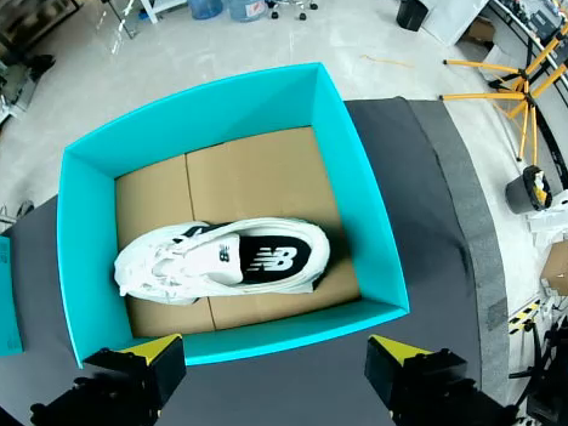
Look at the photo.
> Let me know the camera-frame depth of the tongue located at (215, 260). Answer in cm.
Approx. 26.3 cm
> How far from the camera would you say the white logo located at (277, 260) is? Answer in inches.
Approx. 12.0 in
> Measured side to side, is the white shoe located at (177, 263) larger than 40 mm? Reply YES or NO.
YES
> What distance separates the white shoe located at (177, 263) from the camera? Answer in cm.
Approx. 27.1 cm
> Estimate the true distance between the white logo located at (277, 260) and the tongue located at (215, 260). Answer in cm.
Approx. 7.8 cm
